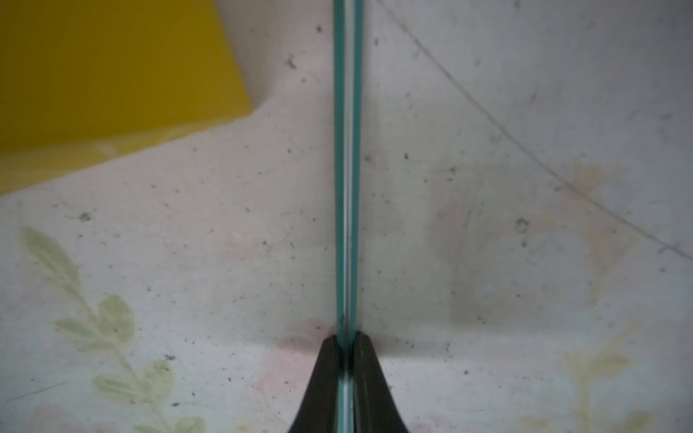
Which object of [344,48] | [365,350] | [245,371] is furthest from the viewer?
[245,371]

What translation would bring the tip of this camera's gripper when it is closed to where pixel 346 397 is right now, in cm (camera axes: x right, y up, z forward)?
(0.1, -2.1, 0.6)

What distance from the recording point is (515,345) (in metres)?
0.094

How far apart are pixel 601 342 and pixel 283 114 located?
5.43 inches

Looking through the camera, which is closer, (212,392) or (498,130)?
(498,130)

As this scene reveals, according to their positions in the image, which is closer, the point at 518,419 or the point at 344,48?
the point at 344,48

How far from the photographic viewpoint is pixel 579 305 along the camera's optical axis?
3.42 inches

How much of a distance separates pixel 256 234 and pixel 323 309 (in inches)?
1.42

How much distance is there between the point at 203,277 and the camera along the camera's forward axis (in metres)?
0.088

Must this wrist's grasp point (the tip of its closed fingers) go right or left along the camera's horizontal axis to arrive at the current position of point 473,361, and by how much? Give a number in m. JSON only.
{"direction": "right", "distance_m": 0.052}

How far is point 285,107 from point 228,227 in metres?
0.041

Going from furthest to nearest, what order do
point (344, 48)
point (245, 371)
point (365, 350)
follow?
point (245, 371), point (365, 350), point (344, 48)

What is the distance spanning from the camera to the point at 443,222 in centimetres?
7.8

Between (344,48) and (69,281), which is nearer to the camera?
(344,48)

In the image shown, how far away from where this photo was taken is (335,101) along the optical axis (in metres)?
0.066

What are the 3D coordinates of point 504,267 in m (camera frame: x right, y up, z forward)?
(0.055, -0.018, 0.082)

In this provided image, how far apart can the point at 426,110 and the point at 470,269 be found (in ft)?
0.170

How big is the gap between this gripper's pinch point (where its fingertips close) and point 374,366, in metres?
0.022

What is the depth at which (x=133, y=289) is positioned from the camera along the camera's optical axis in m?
0.091

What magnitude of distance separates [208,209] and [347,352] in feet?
0.230

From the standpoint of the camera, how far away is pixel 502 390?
103mm

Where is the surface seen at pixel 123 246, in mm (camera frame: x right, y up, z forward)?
(-77, -11, 85)

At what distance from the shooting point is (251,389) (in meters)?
0.108

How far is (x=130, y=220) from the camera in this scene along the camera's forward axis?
8.1 centimetres

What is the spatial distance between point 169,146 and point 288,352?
0.271ft

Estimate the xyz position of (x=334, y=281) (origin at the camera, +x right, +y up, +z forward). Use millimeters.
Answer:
(-3, -23, 87)

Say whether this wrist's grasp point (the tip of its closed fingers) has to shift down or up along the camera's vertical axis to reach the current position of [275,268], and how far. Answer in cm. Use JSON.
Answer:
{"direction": "up", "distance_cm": 3.2}
